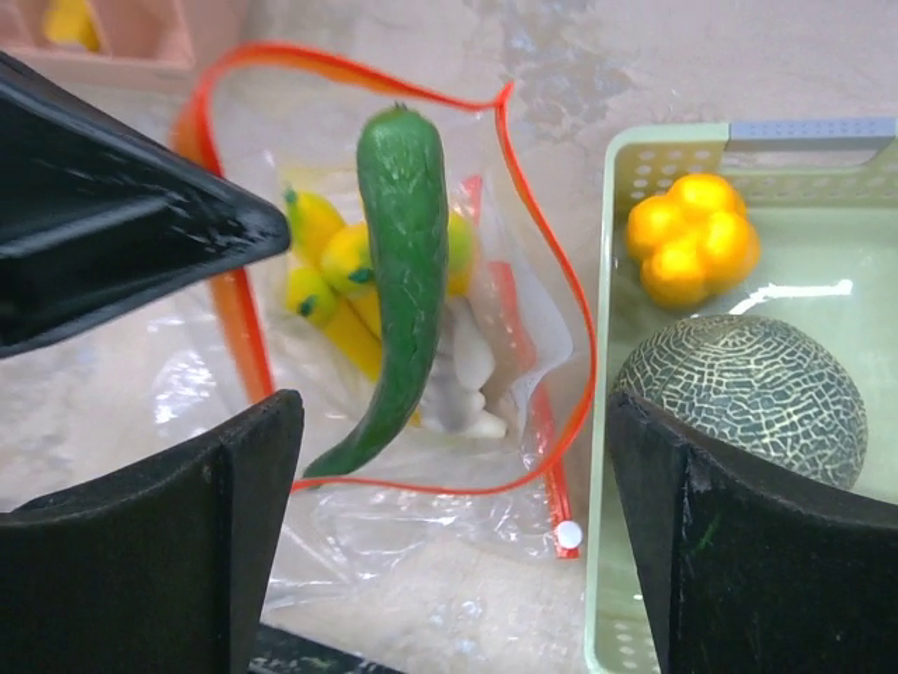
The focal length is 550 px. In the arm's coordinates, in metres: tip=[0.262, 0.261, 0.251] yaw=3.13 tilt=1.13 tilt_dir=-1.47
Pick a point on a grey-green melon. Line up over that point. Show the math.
Grey-green melon: at (747, 379)
Where the gripper would land: (537, 442)
Error right in the picture ≈ 0.103 m
Error up in the picture ≈ 0.020 m
Picture right, in the arm's axes = (cos(yaw), sin(yaw)) = (cos(3.13), sin(3.13)) = (-1.000, 0.012)
Picture up, in the arm's axes = (-sin(yaw), cos(yaw)) = (-0.012, -1.000)
Move = error right * picture right + error up * picture up = 0.103 * (-1.000, 0.012) + 0.020 * (-0.012, -1.000) = (-0.103, -0.019) m
New position = tip + move = (0.262, 0.261) + (-0.103, -0.019) = (0.159, 0.242) m
Distance to move = sqrt((-0.103)^2 + (-0.019)^2) = 0.105 m
Lined up already (within 0.02 m)? 0.105 >= 0.02, so no
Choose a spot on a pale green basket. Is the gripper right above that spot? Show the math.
Pale green basket: at (815, 181)
Where the gripper would land: (537, 442)
Error right in the picture ≈ 0.173 m
Error up in the picture ≈ 0.149 m
Picture right, in the arm's axes = (cos(yaw), sin(yaw)) = (cos(3.13), sin(3.13)) = (-1.000, 0.012)
Picture up, in the arm's axes = (-sin(yaw), cos(yaw)) = (-0.012, -1.000)
Move = error right * picture right + error up * picture up = 0.173 * (-1.000, 0.012) + 0.149 * (-0.012, -1.000) = (-0.175, -0.147) m
New position = tip + move = (0.262, 0.261) + (-0.175, -0.147) = (0.087, 0.114) m
Distance to move = sqrt((-0.175)^2 + (-0.147)^2) = 0.229 m
Lined up (within 0.02 m)? 0.229 >= 0.02, so no
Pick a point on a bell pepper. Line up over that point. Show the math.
Bell pepper: at (693, 245)
Where the gripper would land: (537, 442)
Error right in the picture ≈ 0.093 m
Error up in the picture ≈ 0.098 m
Picture right, in the arm's axes = (cos(yaw), sin(yaw)) = (cos(3.13), sin(3.13)) = (-1.000, 0.012)
Picture up, in the arm's axes = (-sin(yaw), cos(yaw)) = (-0.012, -1.000)
Move = error right * picture right + error up * picture up = 0.093 * (-1.000, 0.012) + 0.098 * (-0.012, -1.000) = (-0.094, -0.097) m
New position = tip + move = (0.262, 0.261) + (-0.094, -0.097) = (0.168, 0.164) m
Distance to move = sqrt((-0.094)^2 + (-0.097)^2) = 0.135 m
Lined up already (within 0.02 m)? 0.135 >= 0.02, so no
